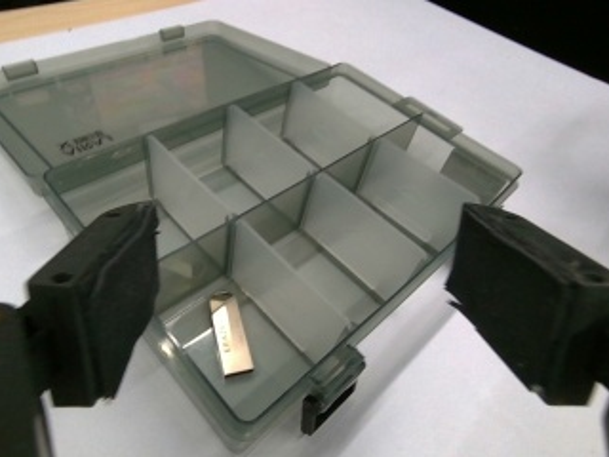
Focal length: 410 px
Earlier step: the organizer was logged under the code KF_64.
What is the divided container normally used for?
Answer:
Sorting and storing small items
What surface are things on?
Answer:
Things are resting on a plain white surface.
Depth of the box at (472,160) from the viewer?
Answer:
9.4 in
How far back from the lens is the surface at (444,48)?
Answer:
16.7 in
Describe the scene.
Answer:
An open, see-through grey-green plastic organizer with several compartments sits on a white surface. A small shiny metal stick lies in one of the front compartments, and the others look mostly empty. Dark gripper fingers are visible at the left and right.
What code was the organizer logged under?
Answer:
The organizer was logged under the code KF_64.
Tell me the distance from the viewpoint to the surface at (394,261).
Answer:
7.2 in
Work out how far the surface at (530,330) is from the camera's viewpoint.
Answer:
3.1 in
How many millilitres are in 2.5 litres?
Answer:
2500 millilitres
